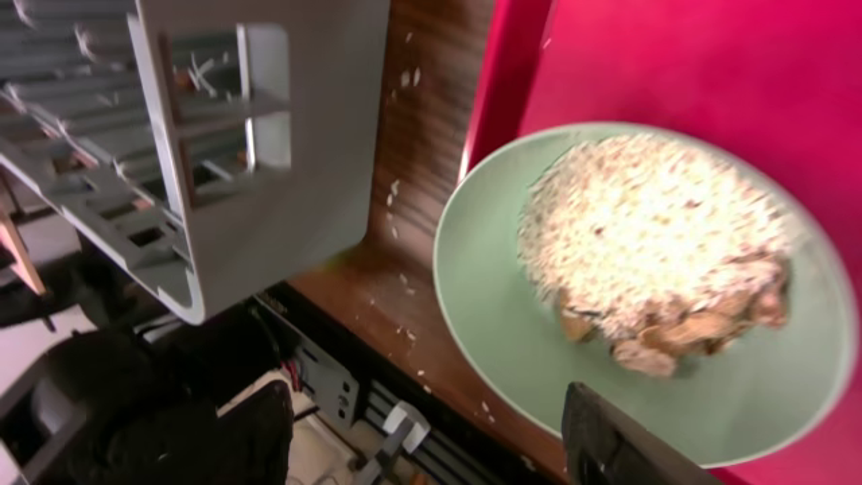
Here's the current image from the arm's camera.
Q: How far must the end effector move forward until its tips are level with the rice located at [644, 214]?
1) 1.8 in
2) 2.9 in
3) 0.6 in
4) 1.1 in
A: 2
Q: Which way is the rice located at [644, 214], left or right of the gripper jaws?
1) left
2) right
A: 2
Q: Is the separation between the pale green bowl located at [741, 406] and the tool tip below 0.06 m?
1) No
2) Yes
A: 1
